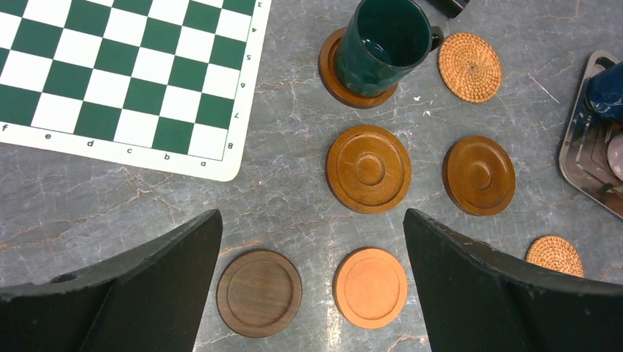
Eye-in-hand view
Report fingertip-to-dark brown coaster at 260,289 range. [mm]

About 218 mm.

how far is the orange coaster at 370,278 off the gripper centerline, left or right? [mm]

Right: 65 mm.

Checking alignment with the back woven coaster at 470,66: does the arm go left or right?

Right.

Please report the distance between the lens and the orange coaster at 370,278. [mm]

About 367 mm.

